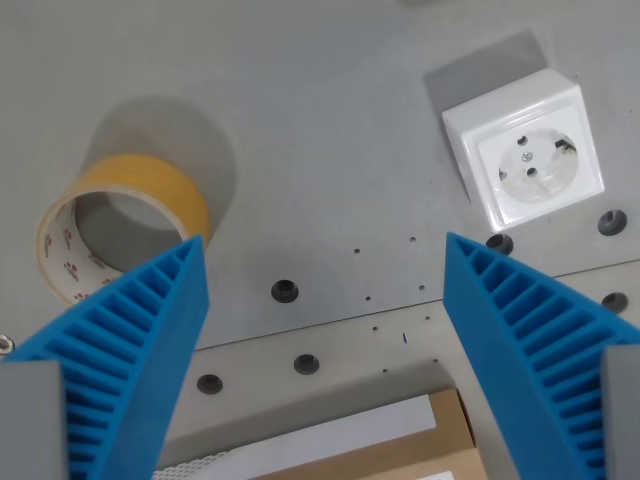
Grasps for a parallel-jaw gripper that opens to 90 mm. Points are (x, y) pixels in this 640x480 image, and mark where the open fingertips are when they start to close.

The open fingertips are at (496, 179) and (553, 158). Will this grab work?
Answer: No

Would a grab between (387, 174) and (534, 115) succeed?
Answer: No

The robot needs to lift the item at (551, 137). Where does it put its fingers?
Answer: [[446, 177], [595, 118]]

